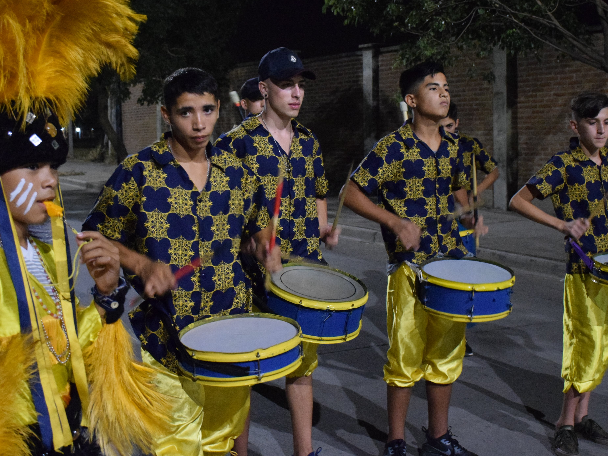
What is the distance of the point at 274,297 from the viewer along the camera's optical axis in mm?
3258

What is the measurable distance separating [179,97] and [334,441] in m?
2.35

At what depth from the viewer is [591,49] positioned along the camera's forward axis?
888 centimetres

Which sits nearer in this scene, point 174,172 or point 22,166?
point 22,166

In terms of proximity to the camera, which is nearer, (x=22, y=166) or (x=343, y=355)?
(x=22, y=166)

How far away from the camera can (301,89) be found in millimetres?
3965

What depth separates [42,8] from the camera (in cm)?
191

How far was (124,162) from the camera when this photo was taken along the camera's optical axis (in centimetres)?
295

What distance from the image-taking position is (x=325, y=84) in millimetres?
17645

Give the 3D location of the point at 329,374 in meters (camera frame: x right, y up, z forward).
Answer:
(0.20, -1.14, 5.35)

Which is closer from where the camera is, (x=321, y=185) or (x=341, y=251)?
(x=321, y=185)

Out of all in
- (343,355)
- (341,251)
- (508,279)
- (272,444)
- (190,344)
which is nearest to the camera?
(190,344)

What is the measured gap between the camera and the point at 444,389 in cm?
383

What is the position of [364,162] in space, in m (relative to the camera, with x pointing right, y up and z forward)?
(0.34, 0.37, 3.88)

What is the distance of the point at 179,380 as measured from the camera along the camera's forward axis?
9.35 feet

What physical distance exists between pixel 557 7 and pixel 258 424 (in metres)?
6.90

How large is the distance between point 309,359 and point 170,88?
1607mm

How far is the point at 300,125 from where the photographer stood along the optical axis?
12.9ft

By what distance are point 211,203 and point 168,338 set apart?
0.61 meters

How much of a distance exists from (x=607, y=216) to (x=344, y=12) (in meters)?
7.05

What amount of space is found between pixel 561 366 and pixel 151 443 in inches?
138

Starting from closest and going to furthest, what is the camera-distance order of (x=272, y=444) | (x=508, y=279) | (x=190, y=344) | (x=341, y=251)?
(x=190, y=344) < (x=508, y=279) < (x=272, y=444) < (x=341, y=251)

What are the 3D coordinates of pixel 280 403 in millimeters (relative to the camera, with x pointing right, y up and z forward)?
(-165, -1231, 4820)
